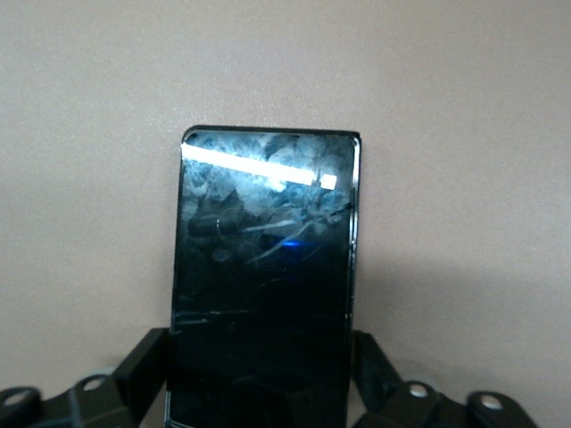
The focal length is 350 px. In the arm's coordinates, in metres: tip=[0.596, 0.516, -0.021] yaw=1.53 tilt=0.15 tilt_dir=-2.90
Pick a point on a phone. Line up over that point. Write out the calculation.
Phone: pixel (266, 259)
Spot straight below the gripper: (264, 341)
Error right in the picture ≈ 0.004 m
Error up in the picture ≈ 0.042 m
Picture right, in the arm's axes = (cos(yaw), sin(yaw)) = (cos(1.53), sin(1.53)) = (0.041, 0.999)
Picture up, in the arm's axes = (-sin(yaw), cos(yaw)) = (-0.999, 0.041)
Move = error right · picture right + error up · picture up = 0.004 · (0.041, 0.999) + 0.042 · (-0.999, 0.041) = (-0.042, 0.006) m
New position = tip + move = (0.596, 0.516) + (-0.042, 0.006) = (0.554, 0.522) m
Length of the move = √((-0.042)² + 0.006²) = 0.042 m
Lined up before moving (within 0.02 m)? 0.042 ≥ 0.02, so no
